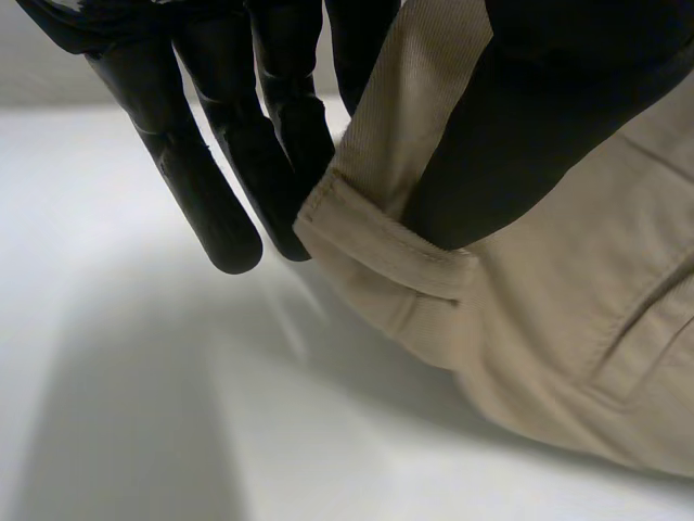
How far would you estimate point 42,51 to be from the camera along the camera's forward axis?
46.5cm

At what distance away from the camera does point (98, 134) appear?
0.428 m

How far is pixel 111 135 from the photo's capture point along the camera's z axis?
42.8 cm

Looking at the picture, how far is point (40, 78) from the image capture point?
0.475m

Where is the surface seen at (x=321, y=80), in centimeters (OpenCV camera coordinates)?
(-3.8, -25.9, 60.0)

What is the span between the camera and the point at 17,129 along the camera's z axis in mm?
423

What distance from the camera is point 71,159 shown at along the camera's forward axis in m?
0.371

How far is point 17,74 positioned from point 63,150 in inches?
6.65

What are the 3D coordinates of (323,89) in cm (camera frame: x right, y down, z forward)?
(-3.5, -25.0, 60.8)

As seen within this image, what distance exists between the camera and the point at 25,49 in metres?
0.458

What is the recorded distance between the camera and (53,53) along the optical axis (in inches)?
18.46

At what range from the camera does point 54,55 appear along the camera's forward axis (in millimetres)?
470

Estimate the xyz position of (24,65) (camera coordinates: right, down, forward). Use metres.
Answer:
(-0.356, -0.218, 0.464)
